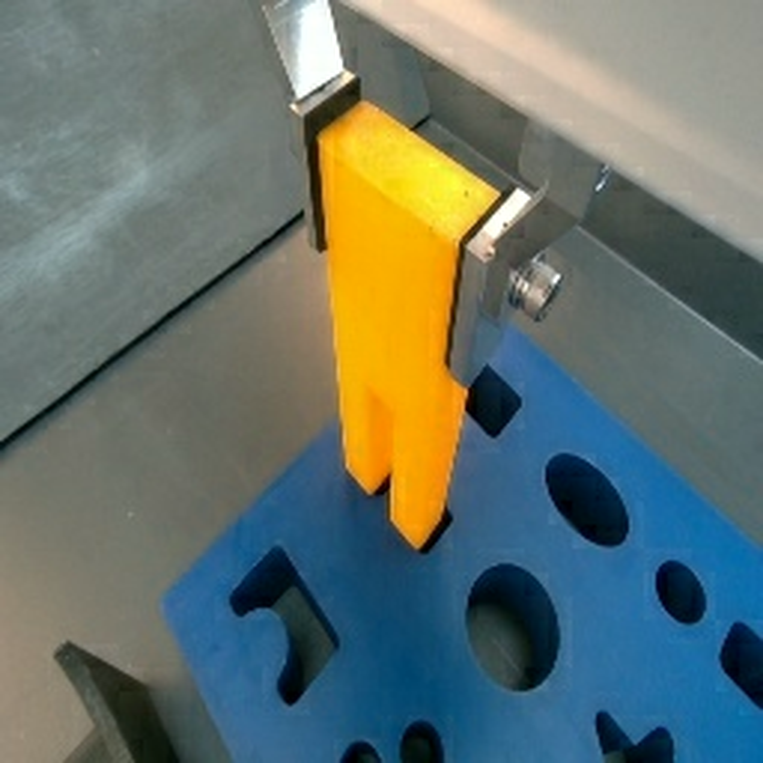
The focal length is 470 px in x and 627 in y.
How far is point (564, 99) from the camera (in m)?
0.074
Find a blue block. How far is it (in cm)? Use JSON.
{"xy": [567, 529], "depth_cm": 23.0}
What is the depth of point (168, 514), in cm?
29.2
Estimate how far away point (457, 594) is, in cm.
21.8
